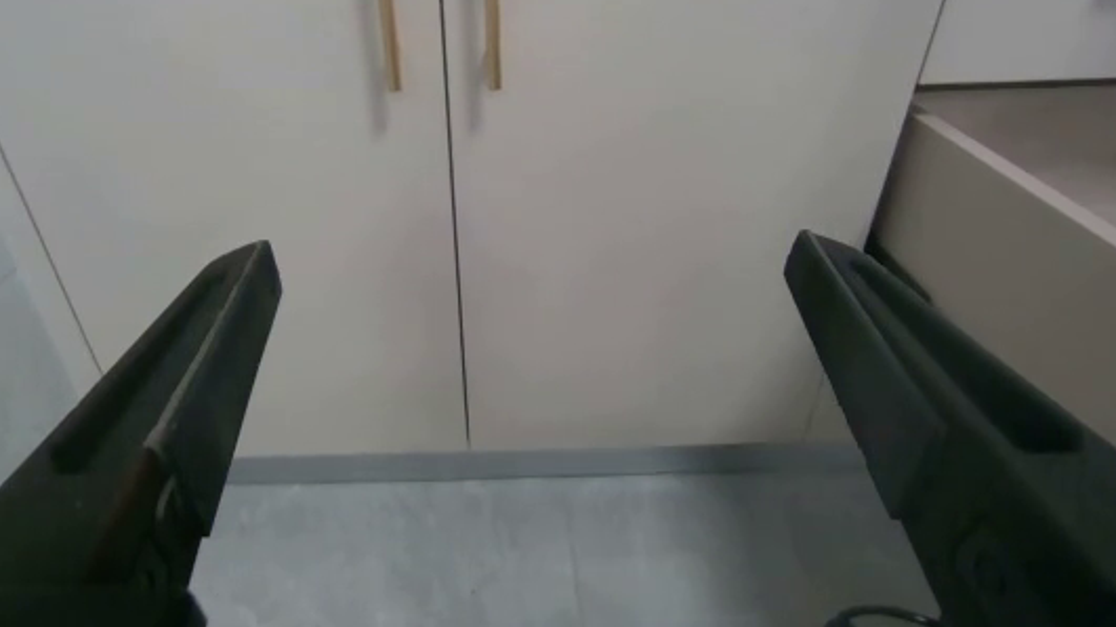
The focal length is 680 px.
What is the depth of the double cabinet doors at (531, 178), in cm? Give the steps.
Actual span ≈ 78.9 cm
Edges: (15, 178), (881, 178)
Apparent span = 881 - 15 = 866 px
Depth = focal length · actual span / apparent span = 680 · 78.9 / 866 = 62.0 cm
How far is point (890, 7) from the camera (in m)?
0.536
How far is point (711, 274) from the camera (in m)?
0.684
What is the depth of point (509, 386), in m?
0.770
